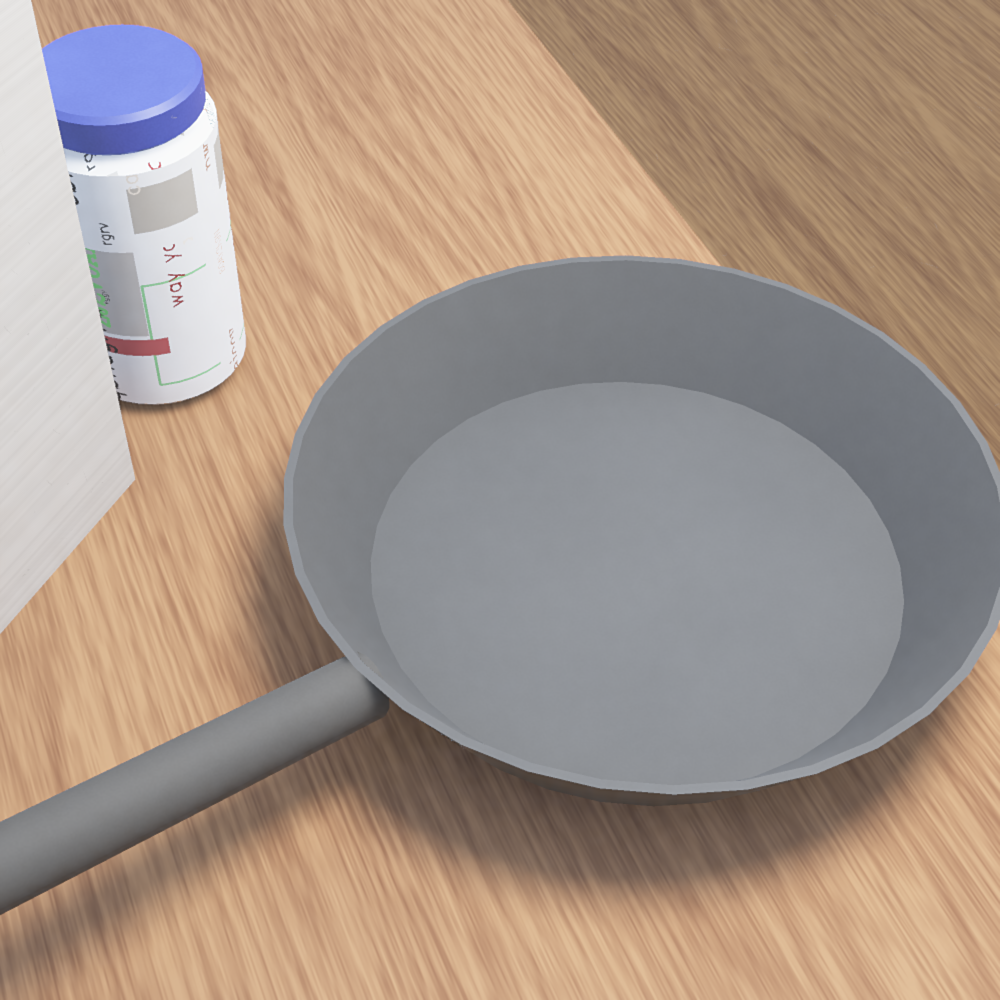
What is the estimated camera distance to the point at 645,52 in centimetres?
218.4

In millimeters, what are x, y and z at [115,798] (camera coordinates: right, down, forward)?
(-103, 80, 422)

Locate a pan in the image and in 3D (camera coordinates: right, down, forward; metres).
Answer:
(602, 551), at (0.036, 0.018, 0.558)

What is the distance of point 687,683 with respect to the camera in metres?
0.520

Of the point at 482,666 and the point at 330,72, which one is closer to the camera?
the point at 482,666

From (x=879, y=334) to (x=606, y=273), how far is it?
105mm

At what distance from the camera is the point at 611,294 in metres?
0.608

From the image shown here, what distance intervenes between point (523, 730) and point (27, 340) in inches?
7.81

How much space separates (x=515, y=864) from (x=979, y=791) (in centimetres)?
14.9

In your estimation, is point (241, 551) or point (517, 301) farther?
point (517, 301)

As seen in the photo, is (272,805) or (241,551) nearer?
(272,805)

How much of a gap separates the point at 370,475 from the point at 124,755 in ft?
0.434

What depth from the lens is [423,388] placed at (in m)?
0.588

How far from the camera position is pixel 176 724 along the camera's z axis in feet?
1.674

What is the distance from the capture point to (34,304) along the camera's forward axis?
490 mm

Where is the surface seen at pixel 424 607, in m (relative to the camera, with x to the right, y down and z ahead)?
(-0.026, 0.037, 0.540)

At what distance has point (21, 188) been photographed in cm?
46.5

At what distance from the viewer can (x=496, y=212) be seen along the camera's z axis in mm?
697
